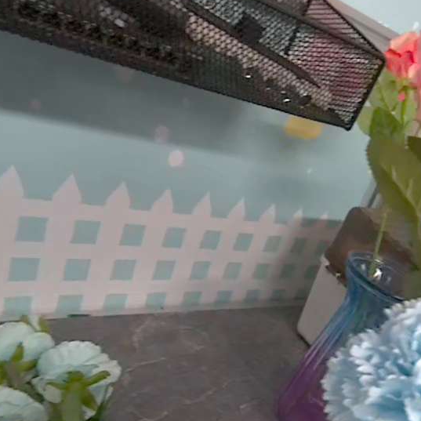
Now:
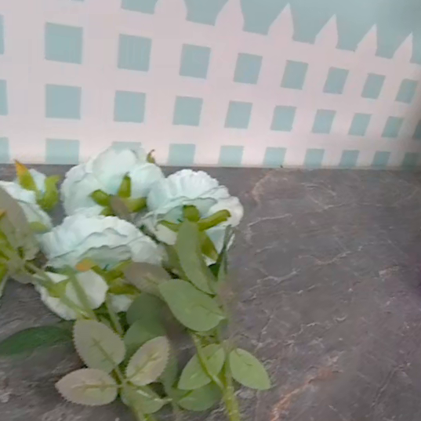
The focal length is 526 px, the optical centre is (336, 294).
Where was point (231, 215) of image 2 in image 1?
[110, 374]
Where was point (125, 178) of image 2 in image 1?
[19, 346]
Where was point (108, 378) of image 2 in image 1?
out of view
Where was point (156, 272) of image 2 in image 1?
out of view
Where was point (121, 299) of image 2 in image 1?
out of view
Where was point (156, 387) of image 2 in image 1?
out of view
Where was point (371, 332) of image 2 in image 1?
out of view
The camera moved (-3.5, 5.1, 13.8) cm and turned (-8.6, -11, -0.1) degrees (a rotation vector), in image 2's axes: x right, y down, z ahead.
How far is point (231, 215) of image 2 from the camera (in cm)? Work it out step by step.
Match in image 1: (110, 374)
Lens distortion: small, but non-square pixels can throw off triangulation
Depth by eye: about 42.0 cm
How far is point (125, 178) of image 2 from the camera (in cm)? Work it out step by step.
Match in image 1: (19, 346)
Lens distortion: small, but non-square pixels can throw off triangulation
Depth by eye: about 40.7 cm
